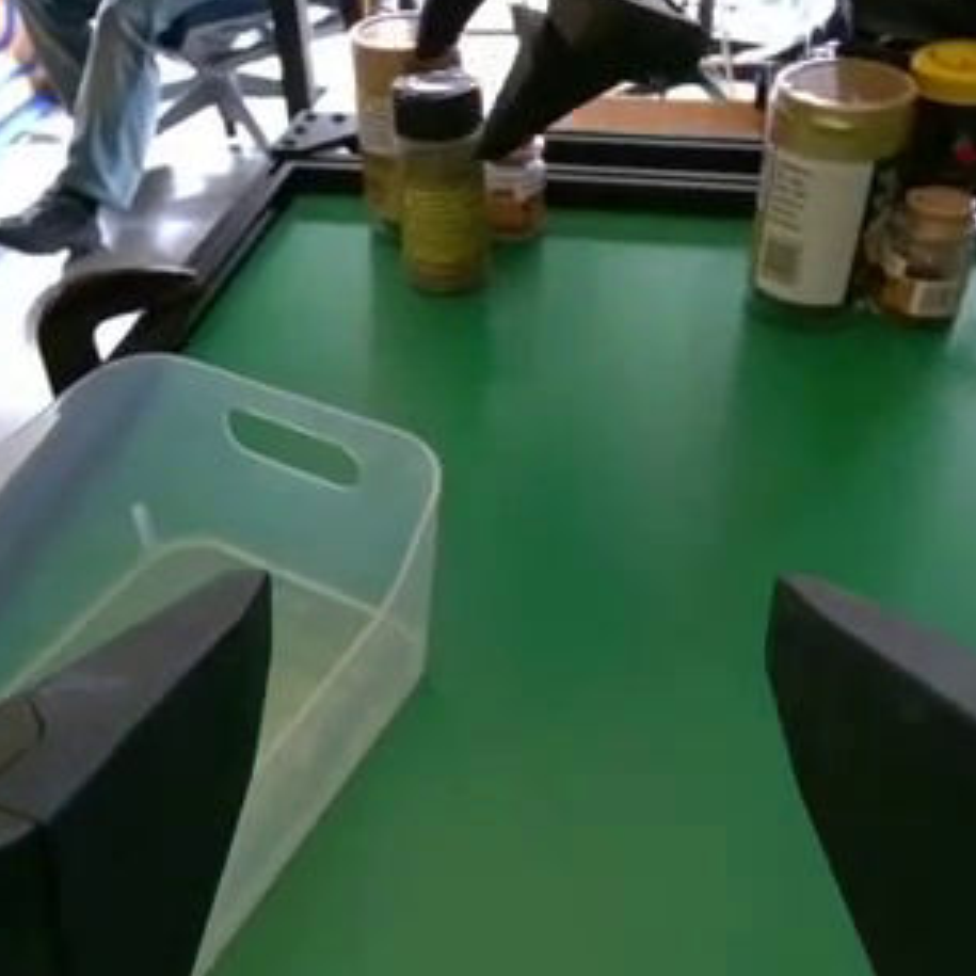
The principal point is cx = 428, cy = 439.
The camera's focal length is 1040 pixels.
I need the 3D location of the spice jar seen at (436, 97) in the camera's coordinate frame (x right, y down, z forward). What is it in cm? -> (0.4, -15.8, 47.8)
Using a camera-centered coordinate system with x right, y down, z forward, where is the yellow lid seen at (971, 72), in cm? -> (23.2, -15.8, 44.0)
